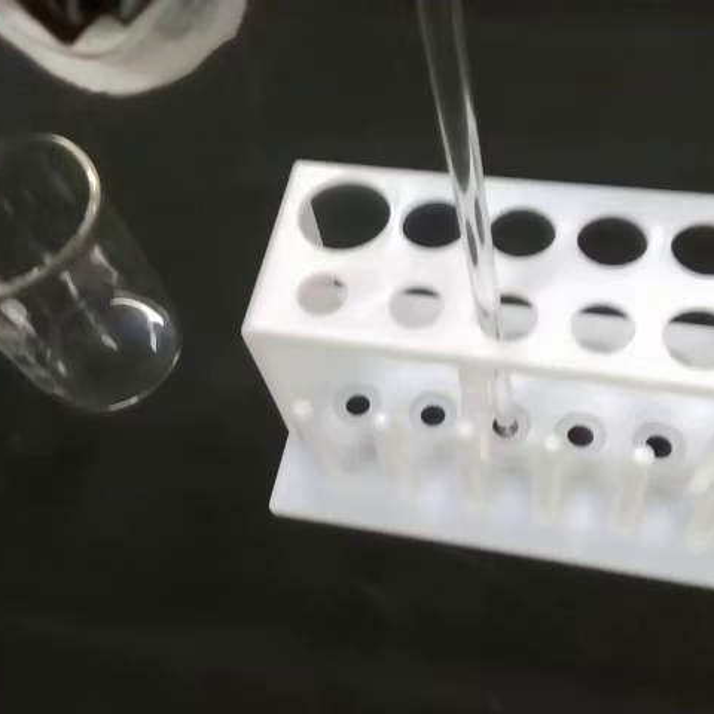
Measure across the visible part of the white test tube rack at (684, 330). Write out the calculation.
True size ≈ 13.2 cm
Edges: (543, 558), (577, 185)
Apparent size = √((577 − 543)² + (558 − 185)²) = 375 px
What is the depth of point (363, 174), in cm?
31.1
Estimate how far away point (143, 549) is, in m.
0.345
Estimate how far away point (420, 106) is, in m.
0.440
